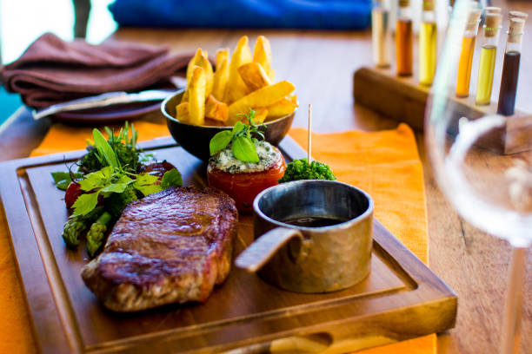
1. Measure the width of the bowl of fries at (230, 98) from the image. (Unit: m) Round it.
0.13 m
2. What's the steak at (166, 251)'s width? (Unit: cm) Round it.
10 cm
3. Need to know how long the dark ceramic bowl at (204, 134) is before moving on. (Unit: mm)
125 mm
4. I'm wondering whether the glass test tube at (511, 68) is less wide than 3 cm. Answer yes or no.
yes
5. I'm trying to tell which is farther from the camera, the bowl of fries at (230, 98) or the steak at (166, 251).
the bowl of fries
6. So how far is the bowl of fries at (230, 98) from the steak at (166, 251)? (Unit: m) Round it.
0.28 m
